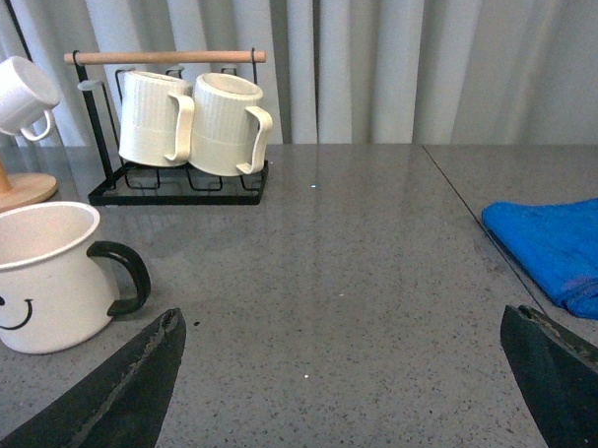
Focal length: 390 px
Operator: I want to know how far the surface at (39, 86) is from the camera. [centimetres] Leave out the unit.
Robot: 48.3
Operator: Give me the direct distance from the surface at (427, 364) to the surface at (232, 164). [centimetres] Leave out the unit.
Robot: 30.2
Operator: I want to know how far the surface at (196, 226) is from the camera. [centimetres] Leave out the unit.
Robot: 46.2
